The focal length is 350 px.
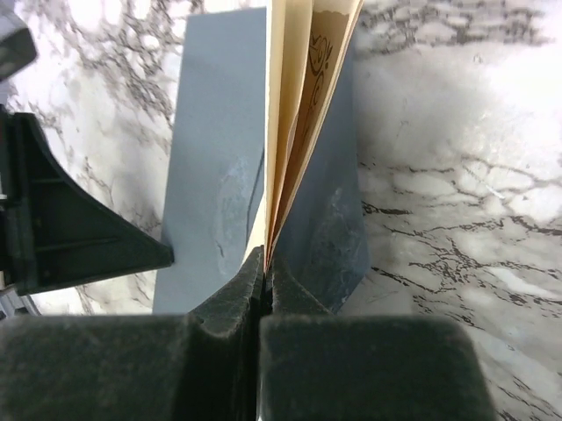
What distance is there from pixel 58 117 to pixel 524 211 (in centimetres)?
41.1

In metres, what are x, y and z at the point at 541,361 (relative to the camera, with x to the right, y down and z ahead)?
(0.090, 0.052, 0.119)

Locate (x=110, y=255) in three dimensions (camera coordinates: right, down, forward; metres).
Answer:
(-0.108, 0.027, 0.213)

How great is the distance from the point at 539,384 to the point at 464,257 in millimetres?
49

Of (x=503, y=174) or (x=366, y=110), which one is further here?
(x=366, y=110)

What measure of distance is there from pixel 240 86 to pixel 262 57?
0.84 inches

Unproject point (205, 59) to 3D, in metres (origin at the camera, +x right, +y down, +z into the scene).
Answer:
(-0.049, -0.097, 0.215)

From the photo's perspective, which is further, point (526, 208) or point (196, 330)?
point (526, 208)

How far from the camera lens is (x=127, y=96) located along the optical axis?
0.272 meters

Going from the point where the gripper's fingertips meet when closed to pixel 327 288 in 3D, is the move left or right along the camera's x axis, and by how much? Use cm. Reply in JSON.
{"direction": "right", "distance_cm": 2.7}

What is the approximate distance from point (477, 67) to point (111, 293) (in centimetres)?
31.1

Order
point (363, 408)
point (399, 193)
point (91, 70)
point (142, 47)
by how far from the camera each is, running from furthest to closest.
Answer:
point (91, 70) > point (142, 47) > point (399, 193) > point (363, 408)

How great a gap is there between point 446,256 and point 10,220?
212 millimetres

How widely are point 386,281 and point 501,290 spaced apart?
4.4 centimetres

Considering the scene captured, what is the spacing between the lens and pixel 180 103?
0.763 ft

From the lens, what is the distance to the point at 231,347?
0.162ft

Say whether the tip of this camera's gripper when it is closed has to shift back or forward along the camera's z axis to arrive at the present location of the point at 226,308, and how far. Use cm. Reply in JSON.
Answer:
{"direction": "back", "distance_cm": 6.4}

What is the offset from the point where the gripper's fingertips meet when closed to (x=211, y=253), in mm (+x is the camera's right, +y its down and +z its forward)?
(-40, 7, 70)

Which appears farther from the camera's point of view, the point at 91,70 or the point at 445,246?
the point at 91,70

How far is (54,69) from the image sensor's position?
1.171ft

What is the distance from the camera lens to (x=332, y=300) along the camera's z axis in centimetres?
16.5

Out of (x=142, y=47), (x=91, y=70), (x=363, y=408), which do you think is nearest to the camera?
(x=363, y=408)

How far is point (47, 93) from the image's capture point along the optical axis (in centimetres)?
36.9

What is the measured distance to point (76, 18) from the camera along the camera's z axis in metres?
0.321

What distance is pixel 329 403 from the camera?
0.029 m

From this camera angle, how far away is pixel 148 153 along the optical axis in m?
0.257

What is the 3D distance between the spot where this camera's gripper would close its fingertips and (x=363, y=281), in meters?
0.045
